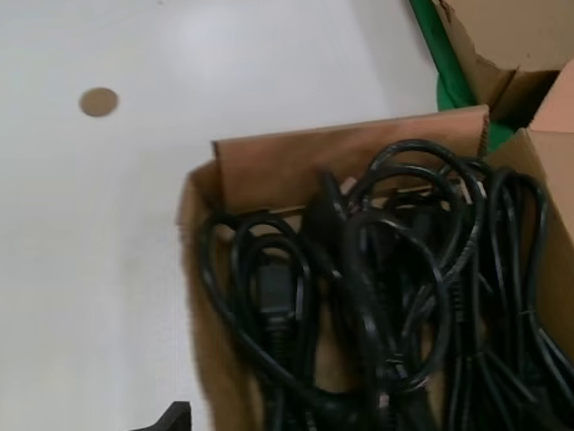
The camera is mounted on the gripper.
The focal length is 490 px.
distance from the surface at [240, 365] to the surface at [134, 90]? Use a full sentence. The distance of the surface at [240, 365] from the surface at [134, 90] is about 0.217 m.
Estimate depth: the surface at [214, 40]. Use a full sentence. From the look of it, the surface at [214, 40] is 0.391 m from the camera.
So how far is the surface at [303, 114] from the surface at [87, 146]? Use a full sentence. The distance of the surface at [303, 114] from the surface at [87, 146] is about 0.153 m.
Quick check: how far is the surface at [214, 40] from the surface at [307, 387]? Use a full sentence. As the crow flies, the surface at [214, 40] to the surface at [307, 387] is 0.277 m.
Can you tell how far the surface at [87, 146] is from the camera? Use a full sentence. In this image, the depth of the surface at [87, 146] is roughly 0.343 m.
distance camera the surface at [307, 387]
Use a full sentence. From the lens, the surface at [307, 387] is about 0.244 m away.
